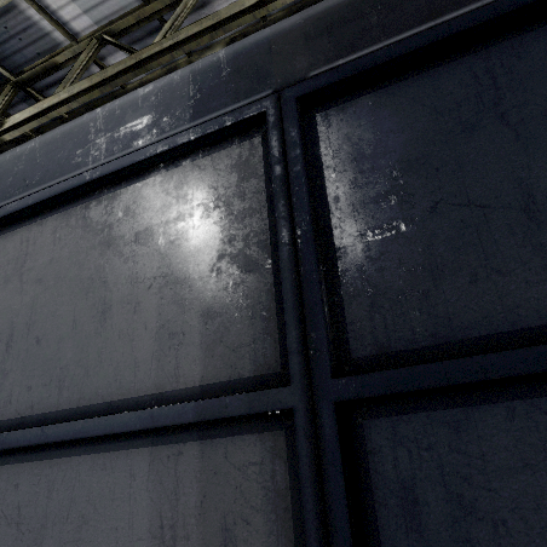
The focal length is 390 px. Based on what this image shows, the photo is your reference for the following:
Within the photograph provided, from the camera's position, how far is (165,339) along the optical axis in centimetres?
138

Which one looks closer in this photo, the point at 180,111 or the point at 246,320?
the point at 246,320

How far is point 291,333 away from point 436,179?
621 mm

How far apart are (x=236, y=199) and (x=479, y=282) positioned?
869 mm

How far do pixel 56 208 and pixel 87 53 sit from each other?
580cm

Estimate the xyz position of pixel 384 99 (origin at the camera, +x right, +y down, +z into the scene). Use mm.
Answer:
(375, -579, 1271)

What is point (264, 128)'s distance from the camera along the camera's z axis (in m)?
1.48

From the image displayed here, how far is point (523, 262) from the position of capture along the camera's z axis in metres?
0.93

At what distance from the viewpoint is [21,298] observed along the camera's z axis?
5.97 ft

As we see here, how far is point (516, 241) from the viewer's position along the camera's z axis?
3.11 ft

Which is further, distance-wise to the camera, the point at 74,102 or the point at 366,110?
the point at 74,102

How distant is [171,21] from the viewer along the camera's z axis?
567cm

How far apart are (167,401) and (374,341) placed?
2.33 feet

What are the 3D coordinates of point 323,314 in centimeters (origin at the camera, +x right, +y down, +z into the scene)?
(15, 12, 109)

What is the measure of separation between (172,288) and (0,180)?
4.18ft

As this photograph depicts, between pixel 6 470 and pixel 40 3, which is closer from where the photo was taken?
pixel 6 470

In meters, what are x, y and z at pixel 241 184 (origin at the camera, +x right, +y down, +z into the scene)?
(-0.11, -0.32, 1.44)

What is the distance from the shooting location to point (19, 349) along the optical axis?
1.72 metres

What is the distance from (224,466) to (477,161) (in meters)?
1.15

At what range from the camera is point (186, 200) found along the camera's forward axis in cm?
154

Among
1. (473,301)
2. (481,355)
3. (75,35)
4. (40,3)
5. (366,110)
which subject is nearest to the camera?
(481,355)

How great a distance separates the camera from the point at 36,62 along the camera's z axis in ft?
22.9

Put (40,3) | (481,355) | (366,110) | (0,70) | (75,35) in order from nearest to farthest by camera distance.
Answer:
1. (481,355)
2. (366,110)
3. (40,3)
4. (75,35)
5. (0,70)
